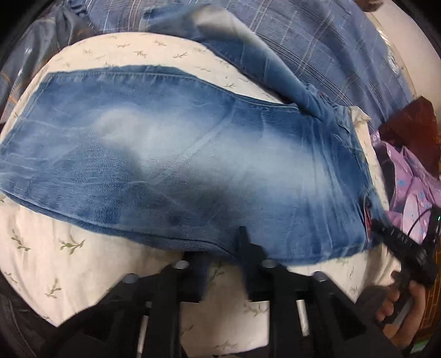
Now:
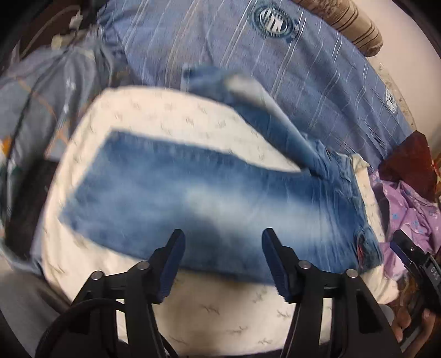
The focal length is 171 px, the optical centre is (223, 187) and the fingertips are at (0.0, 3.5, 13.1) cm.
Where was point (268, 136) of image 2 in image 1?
[241, 66]
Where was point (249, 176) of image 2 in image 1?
[202, 97]
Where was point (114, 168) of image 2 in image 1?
[41, 110]
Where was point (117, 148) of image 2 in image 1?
[48, 89]
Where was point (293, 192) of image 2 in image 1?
[273, 124]
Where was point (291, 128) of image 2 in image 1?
[270, 55]
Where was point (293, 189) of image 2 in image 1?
[273, 122]
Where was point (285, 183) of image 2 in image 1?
[262, 112]
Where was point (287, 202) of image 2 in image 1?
[263, 137]
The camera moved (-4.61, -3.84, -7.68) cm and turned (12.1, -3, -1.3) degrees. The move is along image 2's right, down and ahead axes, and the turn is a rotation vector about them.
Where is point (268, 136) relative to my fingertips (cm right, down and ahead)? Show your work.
Same point in image 1: (241, 66)
Lens distortion: too large to triangulate
Depth ≈ 32.6 cm
Right of the camera ≈ 9.0 cm
Down from the camera ≈ -10.3 cm
From the fingertips = (right, down, depth) − fingertips = (9.0, -10.3, 32.6) − (0.0, 3.5, 13.1) = (9.0, -13.8, 19.5) cm
Is that point where the fingertips would close? no
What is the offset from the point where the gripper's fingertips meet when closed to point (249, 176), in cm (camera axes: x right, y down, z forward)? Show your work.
Same point in image 1: (202, 97)
Lens distortion: too large to triangulate
Depth ≈ 24.6 cm
Right of the camera = (x − centre x) × depth / focal length = (249 − 223) × 24.6 / 171 = 3.7 cm
Down from the camera = (y − centre y) × depth / focal length = (176 − 187) × 24.6 / 171 = -1.6 cm
From the fingertips = (right, down, depth) − fingertips = (3.7, -1.6, 24.6) − (0.0, 3.5, 13.1) = (3.7, -5.1, 11.5) cm
Is that point where the fingertips would close? no
